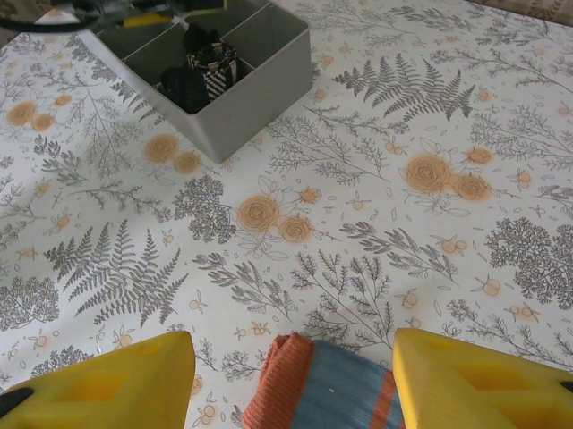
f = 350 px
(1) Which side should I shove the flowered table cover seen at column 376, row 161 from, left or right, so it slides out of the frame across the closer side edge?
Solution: left
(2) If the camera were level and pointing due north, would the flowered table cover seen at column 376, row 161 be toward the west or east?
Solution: east
